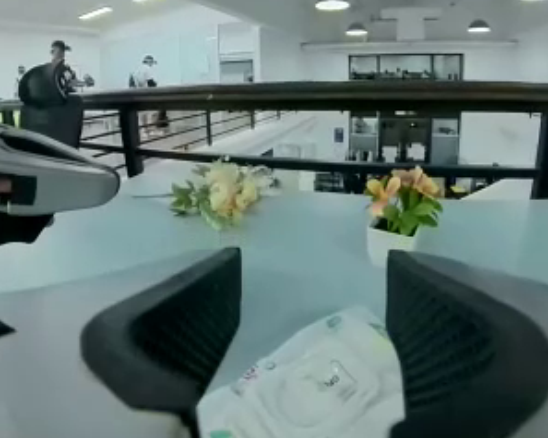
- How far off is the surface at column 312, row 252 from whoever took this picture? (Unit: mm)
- Estimated at 454 mm.
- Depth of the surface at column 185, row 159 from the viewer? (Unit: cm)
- 95 cm.
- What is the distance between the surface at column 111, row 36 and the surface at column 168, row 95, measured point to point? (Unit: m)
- The distance is about 6.57 m.
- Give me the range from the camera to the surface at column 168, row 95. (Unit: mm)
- Close to 832 mm.
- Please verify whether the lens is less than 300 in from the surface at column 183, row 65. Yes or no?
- Yes.
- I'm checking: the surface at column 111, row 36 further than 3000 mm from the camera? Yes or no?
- Yes.
